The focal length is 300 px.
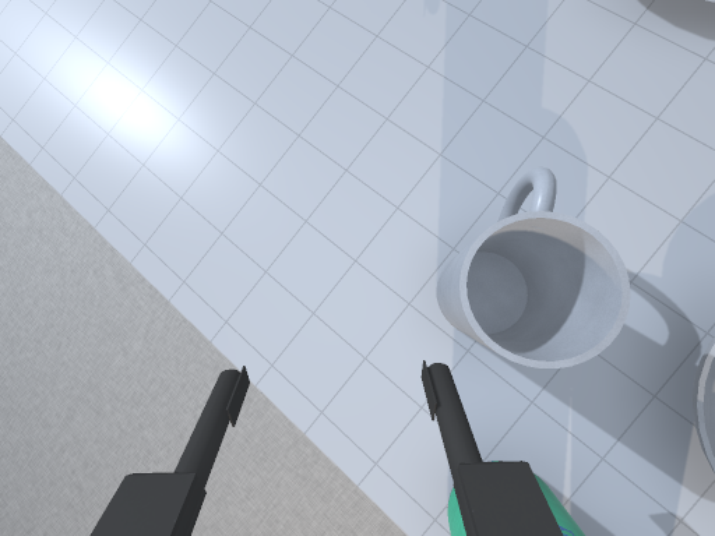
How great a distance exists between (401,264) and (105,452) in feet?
5.127

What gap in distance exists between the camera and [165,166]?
0.915 ft

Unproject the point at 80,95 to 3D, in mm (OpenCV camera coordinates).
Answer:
(-280, -174, 303)

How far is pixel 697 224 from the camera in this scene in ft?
0.679

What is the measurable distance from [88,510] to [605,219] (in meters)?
1.819

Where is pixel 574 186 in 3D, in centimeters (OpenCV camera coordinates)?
(16.0, -6.0, 22.2)

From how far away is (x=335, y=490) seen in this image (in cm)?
102.5

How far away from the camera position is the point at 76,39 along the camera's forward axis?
31.2cm

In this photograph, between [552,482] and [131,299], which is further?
[131,299]

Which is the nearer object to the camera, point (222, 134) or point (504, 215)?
point (504, 215)

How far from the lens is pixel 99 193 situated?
0.288 meters

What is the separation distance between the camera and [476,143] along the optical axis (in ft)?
0.775

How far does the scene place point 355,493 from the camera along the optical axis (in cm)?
101.4

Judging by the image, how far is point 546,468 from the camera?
206mm

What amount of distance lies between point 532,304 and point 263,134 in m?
0.256

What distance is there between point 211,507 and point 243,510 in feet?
0.410

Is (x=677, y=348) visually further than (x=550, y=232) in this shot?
Yes
